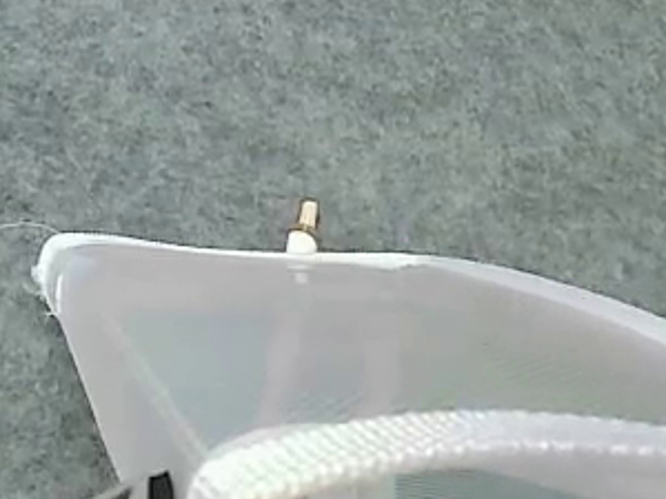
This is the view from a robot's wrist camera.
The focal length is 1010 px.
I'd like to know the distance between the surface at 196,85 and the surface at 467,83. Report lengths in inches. 3.9
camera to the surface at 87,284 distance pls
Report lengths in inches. 10.3
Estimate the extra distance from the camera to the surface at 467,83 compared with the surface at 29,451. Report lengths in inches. 3.9
